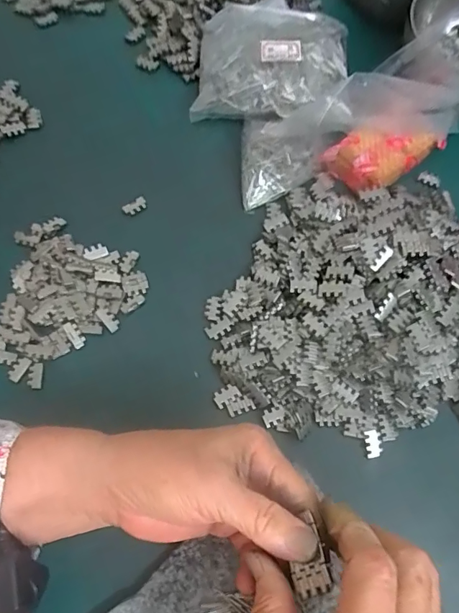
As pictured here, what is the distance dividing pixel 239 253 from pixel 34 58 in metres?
0.30

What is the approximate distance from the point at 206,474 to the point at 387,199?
0.916 ft

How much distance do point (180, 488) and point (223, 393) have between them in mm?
125

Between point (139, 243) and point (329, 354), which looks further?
point (139, 243)

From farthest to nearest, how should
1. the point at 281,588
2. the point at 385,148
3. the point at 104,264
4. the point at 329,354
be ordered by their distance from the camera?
the point at 385,148 > the point at 104,264 > the point at 329,354 > the point at 281,588

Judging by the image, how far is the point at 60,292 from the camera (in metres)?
0.35

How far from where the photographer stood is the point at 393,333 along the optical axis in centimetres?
32.7

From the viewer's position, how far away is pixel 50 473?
22.8cm

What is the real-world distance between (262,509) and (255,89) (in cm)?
36.4

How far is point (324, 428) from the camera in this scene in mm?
318

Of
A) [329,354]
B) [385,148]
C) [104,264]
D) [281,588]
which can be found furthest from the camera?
[385,148]

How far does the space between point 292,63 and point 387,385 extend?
28.6cm

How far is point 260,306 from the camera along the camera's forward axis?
0.36 m

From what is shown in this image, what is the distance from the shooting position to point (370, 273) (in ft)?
1.15

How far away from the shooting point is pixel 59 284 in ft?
1.17

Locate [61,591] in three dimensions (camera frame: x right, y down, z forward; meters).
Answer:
(-0.110, 0.186, 0.259)

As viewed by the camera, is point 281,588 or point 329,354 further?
point 329,354

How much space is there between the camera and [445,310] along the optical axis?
0.34 m

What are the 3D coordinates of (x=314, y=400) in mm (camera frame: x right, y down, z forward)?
(60, 70, 320)

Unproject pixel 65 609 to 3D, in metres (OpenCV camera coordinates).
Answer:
(-0.106, 0.193, 0.252)

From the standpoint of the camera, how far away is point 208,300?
363 mm

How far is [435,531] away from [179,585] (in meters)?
0.18
